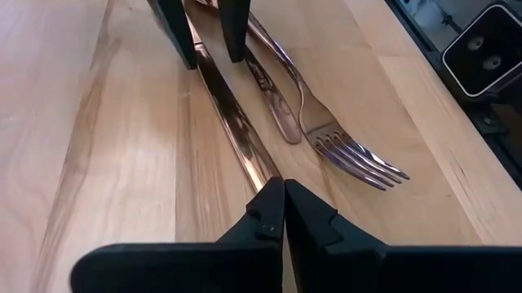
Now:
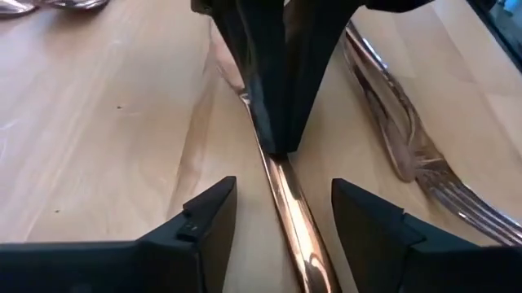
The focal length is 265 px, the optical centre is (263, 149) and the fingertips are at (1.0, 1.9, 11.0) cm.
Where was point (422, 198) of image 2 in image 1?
[316, 159]
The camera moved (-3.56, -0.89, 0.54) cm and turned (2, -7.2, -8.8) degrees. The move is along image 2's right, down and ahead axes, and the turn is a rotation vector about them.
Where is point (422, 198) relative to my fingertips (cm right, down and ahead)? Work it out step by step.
Match in image 1: (316, 159)
Lens distortion: small
With the camera's turn undone = (316, 159) rotated by (-2, 7.2, 8.8) degrees = (349, 180)
Shift in x = 349 - 422 = -73 px
Pixels from centre = 349 - 263 = 86 px
Depth = (focal length · move right - pixels from centre · move ahead) / shift = (265 · (-3.56) - 86 · 0.54) / (-73) = (-943.4 - 46.44) / (-73) = -989.84 / (-73) = 13.6 cm
Right of the camera = (x - centre x) · depth / focal length = (422 - 263) · 13.6 / 265 = 8.2 cm
Down from the camera = (y - centre y) · depth / focal length = (198 - 149) · 13.6 / 265 = 2.5 cm
Offset = (right, down, depth) - fingertips = (8.2, 2.5, 13.6) - (1.0, 1.9, 11.0) = (7.2, 0.6, 2.6) cm
If I closed now, would that point be between the fingertips? no
